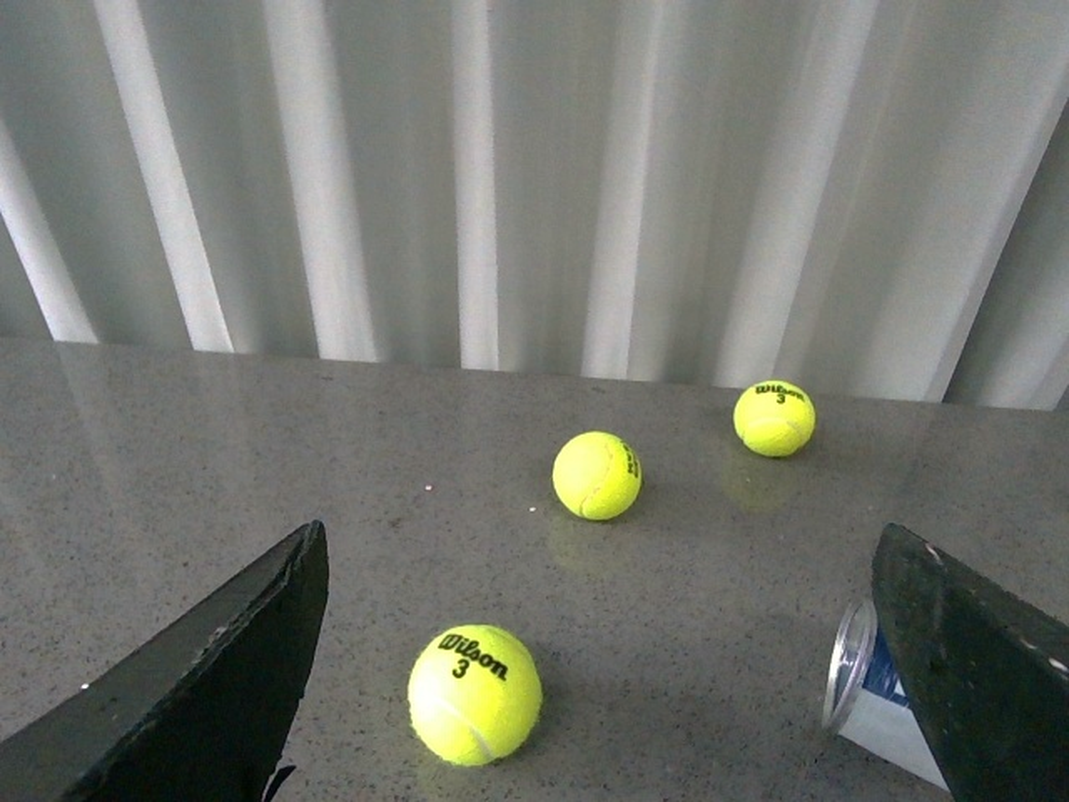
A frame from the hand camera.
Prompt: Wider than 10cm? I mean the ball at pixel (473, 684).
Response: no

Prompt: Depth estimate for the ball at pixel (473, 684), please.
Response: ~0.324m

